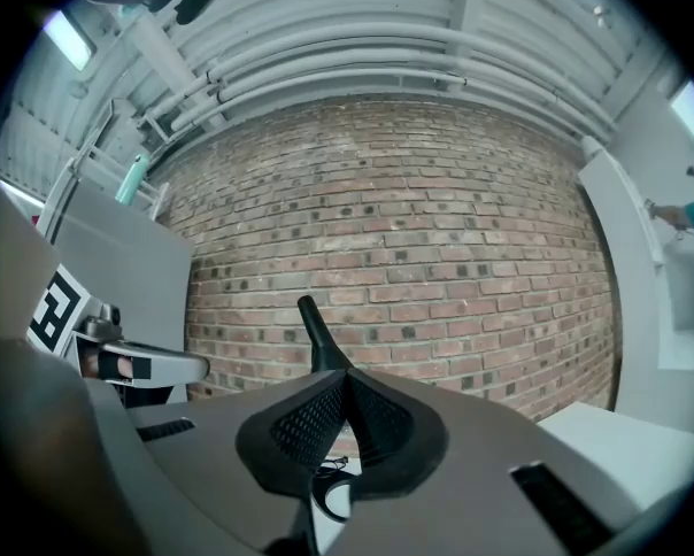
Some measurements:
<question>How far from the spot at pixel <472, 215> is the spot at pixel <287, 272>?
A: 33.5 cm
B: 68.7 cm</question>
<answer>B</answer>
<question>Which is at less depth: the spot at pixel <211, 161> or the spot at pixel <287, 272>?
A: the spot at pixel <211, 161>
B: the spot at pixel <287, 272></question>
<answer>B</answer>
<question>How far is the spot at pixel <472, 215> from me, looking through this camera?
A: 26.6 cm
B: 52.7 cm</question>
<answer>B</answer>
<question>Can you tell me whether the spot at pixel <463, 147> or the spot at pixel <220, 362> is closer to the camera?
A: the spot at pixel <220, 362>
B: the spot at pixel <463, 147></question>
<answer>A</answer>
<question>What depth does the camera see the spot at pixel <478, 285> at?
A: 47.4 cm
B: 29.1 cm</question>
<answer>A</answer>
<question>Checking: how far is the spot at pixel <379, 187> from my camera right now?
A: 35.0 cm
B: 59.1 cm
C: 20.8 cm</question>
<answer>B</answer>
